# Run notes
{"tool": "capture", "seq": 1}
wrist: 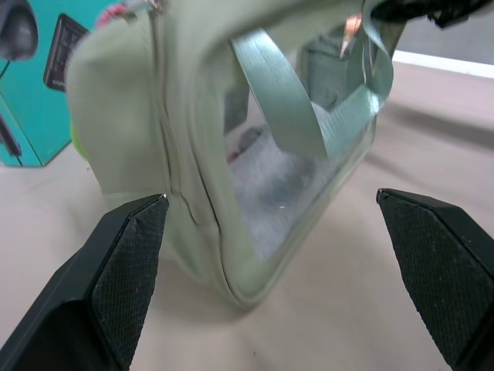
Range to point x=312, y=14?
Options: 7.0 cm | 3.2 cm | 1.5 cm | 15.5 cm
15.5 cm
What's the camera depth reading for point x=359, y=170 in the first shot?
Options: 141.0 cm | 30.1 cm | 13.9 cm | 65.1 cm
30.1 cm
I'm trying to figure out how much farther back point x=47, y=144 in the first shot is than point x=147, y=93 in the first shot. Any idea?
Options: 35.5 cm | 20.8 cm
20.8 cm
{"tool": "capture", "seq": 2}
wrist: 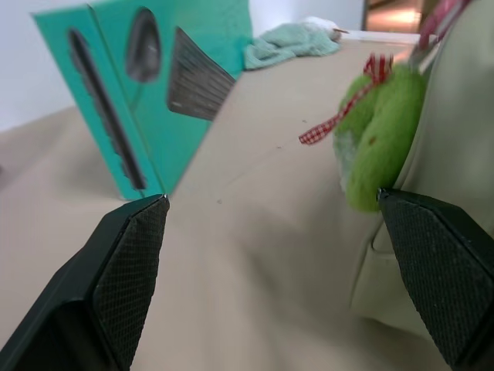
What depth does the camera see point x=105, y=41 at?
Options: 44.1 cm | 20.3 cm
20.3 cm
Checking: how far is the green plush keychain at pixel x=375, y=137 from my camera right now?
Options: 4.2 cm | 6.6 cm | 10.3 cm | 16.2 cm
10.3 cm
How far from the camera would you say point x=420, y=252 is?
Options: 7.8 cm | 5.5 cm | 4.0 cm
7.8 cm
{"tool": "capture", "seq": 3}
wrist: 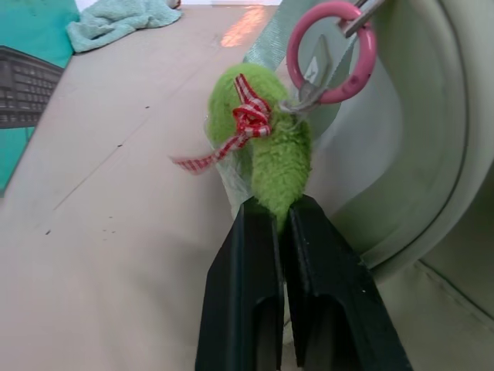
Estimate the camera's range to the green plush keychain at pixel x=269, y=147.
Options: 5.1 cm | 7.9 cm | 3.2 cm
7.9 cm
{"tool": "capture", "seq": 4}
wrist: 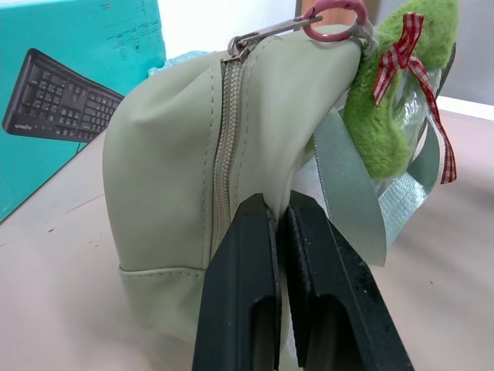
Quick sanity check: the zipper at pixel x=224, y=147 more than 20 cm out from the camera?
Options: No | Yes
No
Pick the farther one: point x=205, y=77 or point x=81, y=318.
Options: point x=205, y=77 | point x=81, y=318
point x=81, y=318
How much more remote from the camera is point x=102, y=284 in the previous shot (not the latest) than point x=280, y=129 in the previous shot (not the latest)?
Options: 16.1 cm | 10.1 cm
10.1 cm
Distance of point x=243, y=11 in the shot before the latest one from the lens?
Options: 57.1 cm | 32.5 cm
57.1 cm
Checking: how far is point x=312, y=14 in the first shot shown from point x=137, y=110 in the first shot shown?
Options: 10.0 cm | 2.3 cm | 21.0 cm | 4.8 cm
10.0 cm
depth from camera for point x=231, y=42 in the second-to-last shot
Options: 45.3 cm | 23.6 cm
45.3 cm
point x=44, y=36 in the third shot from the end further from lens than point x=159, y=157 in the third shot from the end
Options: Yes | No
No
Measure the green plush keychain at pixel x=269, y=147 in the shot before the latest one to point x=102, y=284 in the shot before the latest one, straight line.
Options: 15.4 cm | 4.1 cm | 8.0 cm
15.4 cm
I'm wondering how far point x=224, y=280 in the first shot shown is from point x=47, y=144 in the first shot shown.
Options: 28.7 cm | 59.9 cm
28.7 cm
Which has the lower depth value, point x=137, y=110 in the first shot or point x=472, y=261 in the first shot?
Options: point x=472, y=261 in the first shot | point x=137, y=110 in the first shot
point x=472, y=261 in the first shot
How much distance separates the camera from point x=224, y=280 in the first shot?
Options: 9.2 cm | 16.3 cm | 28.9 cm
16.3 cm
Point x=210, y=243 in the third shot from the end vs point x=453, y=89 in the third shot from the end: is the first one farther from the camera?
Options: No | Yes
Yes
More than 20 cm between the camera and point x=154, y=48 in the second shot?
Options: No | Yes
Yes
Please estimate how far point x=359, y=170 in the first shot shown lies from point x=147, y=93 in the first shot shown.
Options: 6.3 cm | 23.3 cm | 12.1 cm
23.3 cm
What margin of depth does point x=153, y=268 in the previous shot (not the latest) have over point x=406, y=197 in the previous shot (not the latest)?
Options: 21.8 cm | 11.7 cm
11.7 cm
